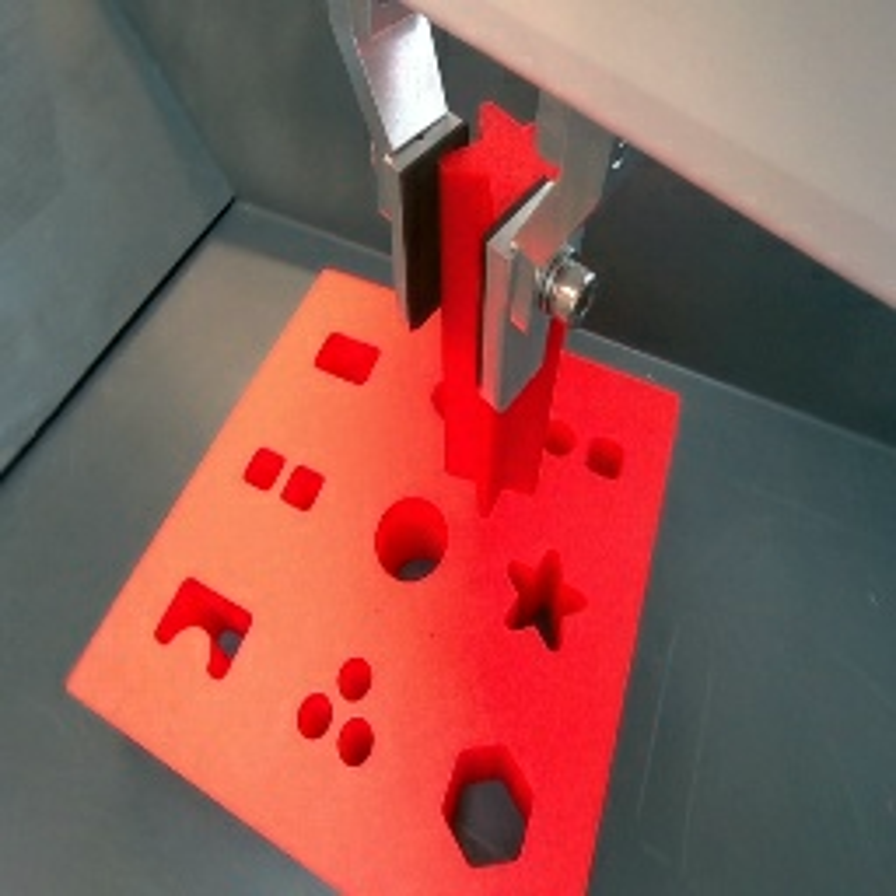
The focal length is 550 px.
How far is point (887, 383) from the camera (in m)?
0.313
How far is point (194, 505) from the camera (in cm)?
28.4
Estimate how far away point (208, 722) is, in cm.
23.4
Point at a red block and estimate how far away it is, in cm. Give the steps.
Position in the image: (334, 652)
Opposite edges: (165, 519), (623, 683)
Size in the image = sqrt((623 - 165)^2 + (683 - 519)^2) = 486 px
Real size ≈ 23.0 cm
Distance from the camera = focal length * real size / size in the image = 550 * 23.0 / 486 = 26.0 cm
